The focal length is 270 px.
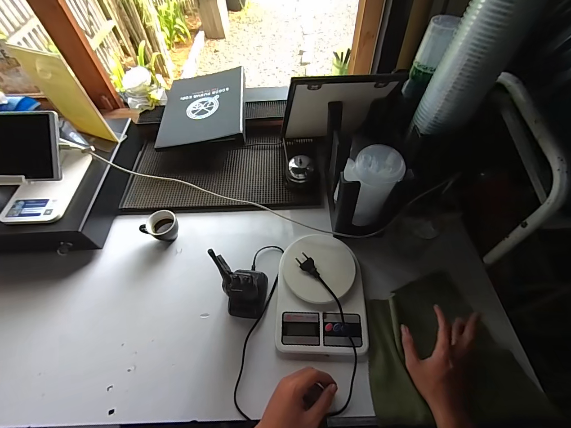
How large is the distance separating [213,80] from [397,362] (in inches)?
35.01

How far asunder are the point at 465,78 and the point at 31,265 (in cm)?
100.2

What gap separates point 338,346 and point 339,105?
18.89 inches

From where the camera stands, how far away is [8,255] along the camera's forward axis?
65.8 centimetres

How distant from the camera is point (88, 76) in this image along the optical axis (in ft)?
2.504

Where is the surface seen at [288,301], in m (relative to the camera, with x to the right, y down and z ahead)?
(0.006, 0.167, 0.524)

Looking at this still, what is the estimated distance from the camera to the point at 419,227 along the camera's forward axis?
1.817ft

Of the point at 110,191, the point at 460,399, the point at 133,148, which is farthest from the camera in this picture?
the point at 133,148

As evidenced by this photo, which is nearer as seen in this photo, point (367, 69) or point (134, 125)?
point (367, 69)

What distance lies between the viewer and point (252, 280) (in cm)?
45.3

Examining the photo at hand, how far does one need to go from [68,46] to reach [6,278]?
596mm

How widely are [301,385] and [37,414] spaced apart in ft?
1.437

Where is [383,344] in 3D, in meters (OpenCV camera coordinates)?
(0.175, 0.234, 0.491)

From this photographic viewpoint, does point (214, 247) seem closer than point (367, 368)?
No

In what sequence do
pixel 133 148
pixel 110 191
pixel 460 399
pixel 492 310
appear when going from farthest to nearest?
pixel 133 148
pixel 110 191
pixel 492 310
pixel 460 399

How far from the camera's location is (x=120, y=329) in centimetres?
52.1

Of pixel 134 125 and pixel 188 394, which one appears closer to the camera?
pixel 188 394

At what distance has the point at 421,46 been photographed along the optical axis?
1.628ft

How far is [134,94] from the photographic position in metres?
0.847

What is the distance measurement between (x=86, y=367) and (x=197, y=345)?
7.65 inches

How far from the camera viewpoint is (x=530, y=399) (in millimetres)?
483

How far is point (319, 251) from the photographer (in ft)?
1.808

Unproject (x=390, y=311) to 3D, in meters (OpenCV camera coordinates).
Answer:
(0.196, 0.182, 0.509)
